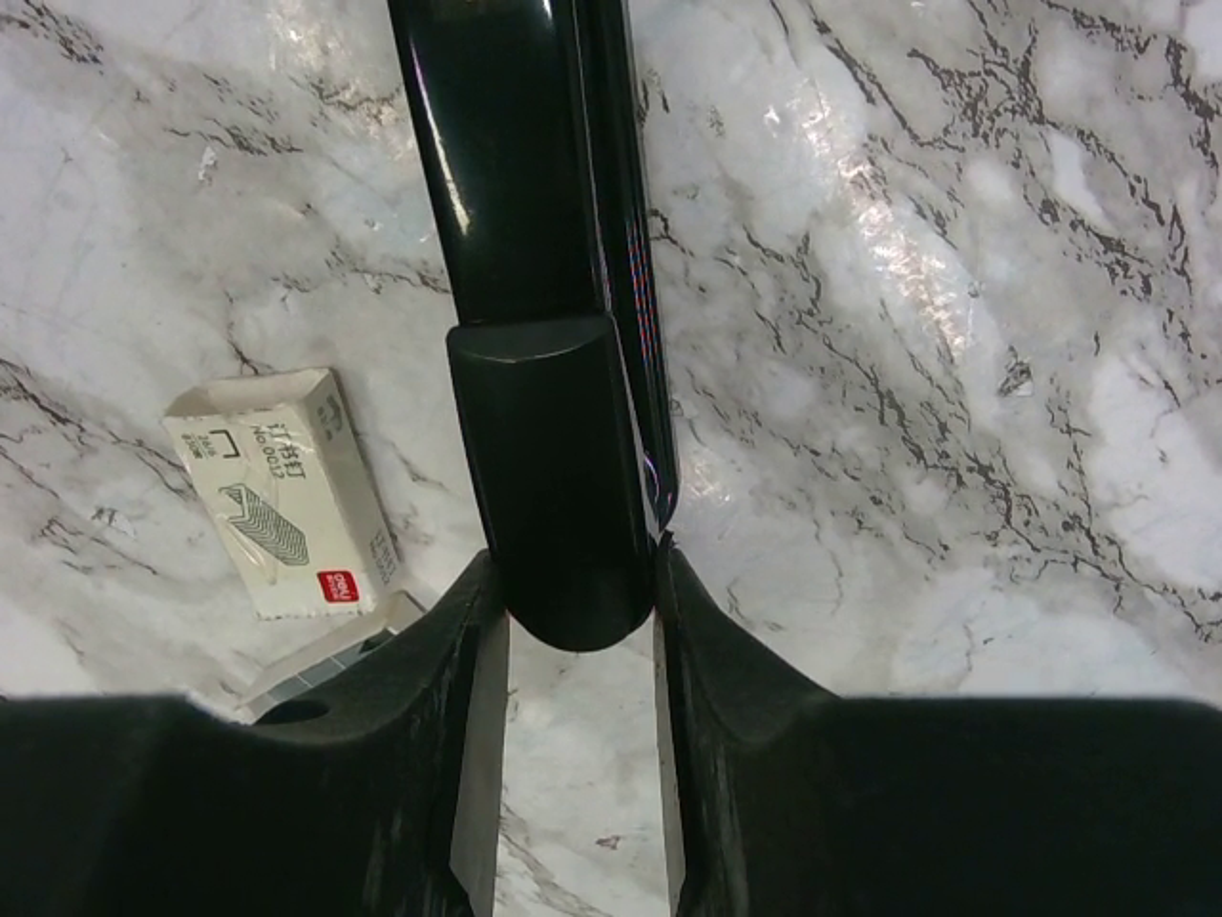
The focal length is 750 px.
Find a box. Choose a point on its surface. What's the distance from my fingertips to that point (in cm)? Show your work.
Where the fingertips would meet: at (585, 561), depth ≈ 14.9 cm
Box: at (264, 444), depth ≈ 15.0 cm
Forward = object depth − fingertip depth = 15.0 − 14.9 = 0.1 cm
Right of the fingertips ≈ -6.5 cm
Down from the fingertips ≈ -2.3 cm
Distance = √(forward² + right² + down²) = √(0.1² + (-6.5)² + (-2.3)²) = 6.9 cm
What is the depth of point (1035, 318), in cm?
14.5
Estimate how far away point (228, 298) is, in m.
0.15
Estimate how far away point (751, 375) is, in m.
0.15
